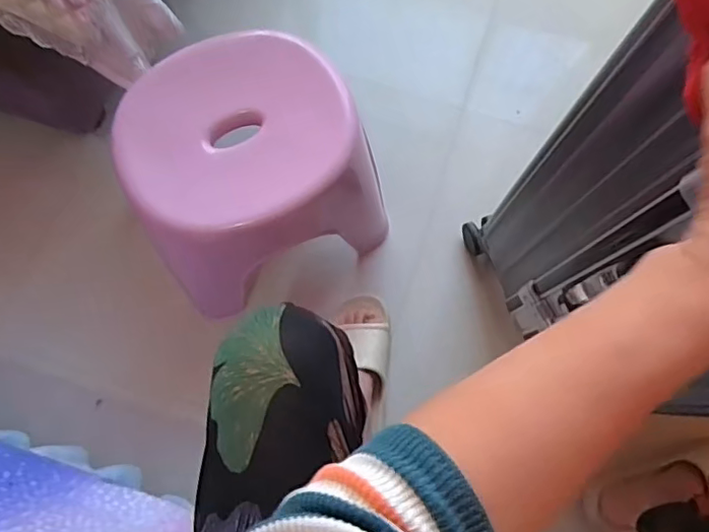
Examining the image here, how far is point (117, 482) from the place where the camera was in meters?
0.708

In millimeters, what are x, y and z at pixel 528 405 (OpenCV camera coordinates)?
(77, 61, 255)

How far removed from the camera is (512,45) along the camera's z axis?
3.365ft

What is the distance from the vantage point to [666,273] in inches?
10.16

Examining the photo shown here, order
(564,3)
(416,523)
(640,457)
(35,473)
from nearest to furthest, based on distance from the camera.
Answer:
(416,523), (35,473), (640,457), (564,3)

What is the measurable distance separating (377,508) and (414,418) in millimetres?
54

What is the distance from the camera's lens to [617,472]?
83.0 cm

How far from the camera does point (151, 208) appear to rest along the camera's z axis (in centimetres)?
65.2

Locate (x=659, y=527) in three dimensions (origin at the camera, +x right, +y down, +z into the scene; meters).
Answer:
(0.362, 0.310, 0.686)

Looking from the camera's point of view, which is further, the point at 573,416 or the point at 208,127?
the point at 208,127

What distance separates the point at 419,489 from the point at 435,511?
1.1 cm

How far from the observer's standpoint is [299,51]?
2.319ft

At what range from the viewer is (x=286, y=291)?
0.943m

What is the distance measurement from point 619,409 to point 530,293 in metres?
0.473

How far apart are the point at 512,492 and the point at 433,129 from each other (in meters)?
0.836

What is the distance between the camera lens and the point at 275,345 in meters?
0.410

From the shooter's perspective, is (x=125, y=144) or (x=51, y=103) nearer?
(x=125, y=144)

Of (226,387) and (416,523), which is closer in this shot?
(416,523)

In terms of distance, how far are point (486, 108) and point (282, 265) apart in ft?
1.447

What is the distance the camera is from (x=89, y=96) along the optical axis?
91.5cm

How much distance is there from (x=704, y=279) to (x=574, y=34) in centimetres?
84.8

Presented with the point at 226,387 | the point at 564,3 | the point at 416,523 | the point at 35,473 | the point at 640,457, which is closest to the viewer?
the point at 416,523

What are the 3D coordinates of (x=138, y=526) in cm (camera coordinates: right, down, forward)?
(-22.6, 27.3, 60.6)
